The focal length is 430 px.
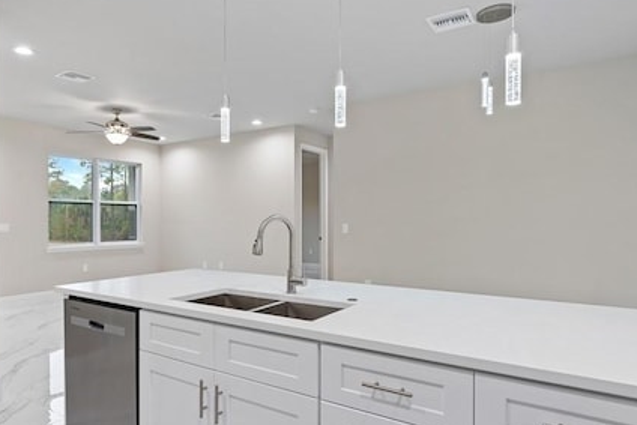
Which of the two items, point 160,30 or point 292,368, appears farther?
point 160,30

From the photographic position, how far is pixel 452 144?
4996 mm

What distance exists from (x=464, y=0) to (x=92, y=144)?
609cm

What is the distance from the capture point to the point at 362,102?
5.52 meters

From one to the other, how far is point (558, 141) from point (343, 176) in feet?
7.54

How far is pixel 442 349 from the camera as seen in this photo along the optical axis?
124 cm

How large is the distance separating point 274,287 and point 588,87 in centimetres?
381

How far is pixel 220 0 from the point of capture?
9.37 ft

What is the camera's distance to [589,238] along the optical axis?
438cm

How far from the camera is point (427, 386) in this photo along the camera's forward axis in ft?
4.08

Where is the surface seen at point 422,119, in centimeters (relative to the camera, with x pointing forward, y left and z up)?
(517, -116, 106)

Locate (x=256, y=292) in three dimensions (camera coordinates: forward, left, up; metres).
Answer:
(2.12, 0.32, -0.40)

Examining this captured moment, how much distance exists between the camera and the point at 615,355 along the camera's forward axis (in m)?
1.23

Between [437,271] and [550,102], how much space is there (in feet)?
6.60

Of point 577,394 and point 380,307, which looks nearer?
point 577,394

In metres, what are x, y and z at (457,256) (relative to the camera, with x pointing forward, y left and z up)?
(4.94, -1.48, -0.48)

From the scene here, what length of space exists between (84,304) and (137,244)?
610 centimetres

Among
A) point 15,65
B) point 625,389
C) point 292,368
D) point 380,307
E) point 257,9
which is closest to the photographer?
point 625,389

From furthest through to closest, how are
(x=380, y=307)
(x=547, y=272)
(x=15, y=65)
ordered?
(x=547, y=272), (x=15, y=65), (x=380, y=307)

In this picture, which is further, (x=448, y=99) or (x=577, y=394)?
(x=448, y=99)

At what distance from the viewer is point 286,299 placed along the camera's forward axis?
6.63 feet

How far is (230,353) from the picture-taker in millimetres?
1567

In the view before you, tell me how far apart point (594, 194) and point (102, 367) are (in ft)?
14.4
